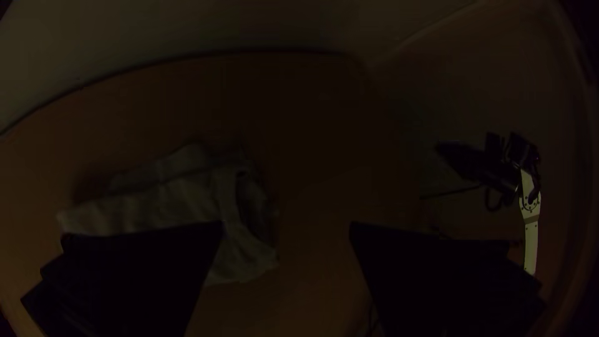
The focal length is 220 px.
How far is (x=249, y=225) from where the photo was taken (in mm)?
335

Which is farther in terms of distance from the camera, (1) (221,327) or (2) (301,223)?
(2) (301,223)

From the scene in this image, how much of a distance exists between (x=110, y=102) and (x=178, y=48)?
6.56 inches

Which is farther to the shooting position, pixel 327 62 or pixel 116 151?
pixel 327 62

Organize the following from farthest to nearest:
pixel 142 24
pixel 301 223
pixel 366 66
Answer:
pixel 366 66 → pixel 301 223 → pixel 142 24

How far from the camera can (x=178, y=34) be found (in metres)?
0.297

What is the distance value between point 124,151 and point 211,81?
0.678 ft

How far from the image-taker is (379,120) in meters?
0.653

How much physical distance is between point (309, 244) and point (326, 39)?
0.557 meters

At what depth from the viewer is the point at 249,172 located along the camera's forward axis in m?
0.365

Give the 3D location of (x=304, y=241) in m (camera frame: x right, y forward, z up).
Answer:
(0.036, 0.397, -0.135)

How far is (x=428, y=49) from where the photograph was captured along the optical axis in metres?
0.701

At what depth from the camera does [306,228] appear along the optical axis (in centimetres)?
40.5

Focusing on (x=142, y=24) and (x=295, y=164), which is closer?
(x=142, y=24)

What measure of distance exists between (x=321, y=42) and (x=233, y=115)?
387 mm

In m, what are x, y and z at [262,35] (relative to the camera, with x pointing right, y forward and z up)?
(-0.053, 0.423, 0.310)

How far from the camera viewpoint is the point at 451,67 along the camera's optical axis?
2.109ft

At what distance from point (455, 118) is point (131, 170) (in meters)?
1.026

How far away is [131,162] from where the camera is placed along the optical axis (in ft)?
0.878

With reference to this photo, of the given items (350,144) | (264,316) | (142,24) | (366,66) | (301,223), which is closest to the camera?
(142,24)

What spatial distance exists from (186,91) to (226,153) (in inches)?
5.52

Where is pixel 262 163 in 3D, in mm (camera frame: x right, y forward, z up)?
(-41, 390, 14)

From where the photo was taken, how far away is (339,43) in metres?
0.600
